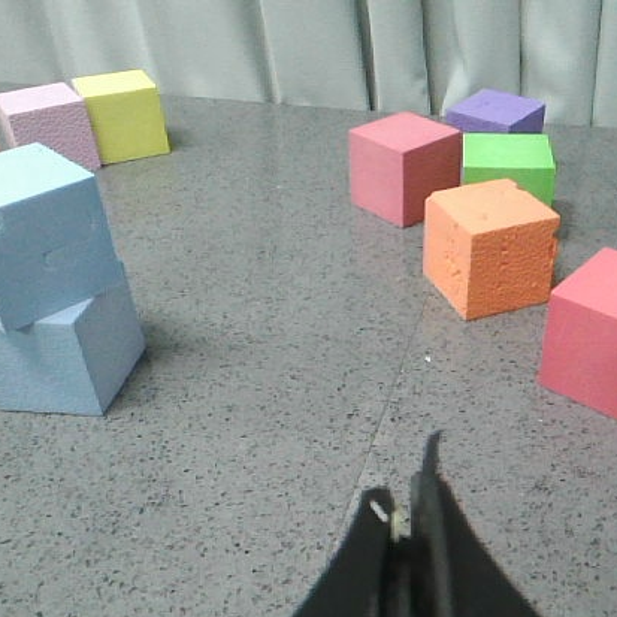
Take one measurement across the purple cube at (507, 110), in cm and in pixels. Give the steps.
Actual size ≈ 7.8 cm
Endpoints: (447, 110), (544, 110)
Size in pixels = 544 - 447 = 97 px
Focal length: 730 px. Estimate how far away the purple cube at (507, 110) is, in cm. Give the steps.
Depth = focal length · actual size / size in pixels = 730 · 7.8 / 97 = 58.7 cm
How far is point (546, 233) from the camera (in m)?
0.436
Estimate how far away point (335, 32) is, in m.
0.723
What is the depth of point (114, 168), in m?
0.644
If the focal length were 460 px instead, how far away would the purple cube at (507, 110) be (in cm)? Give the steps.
Depth = focal length · actual size / size in pixels = 460 · 7.8 / 97 = 37.0 cm
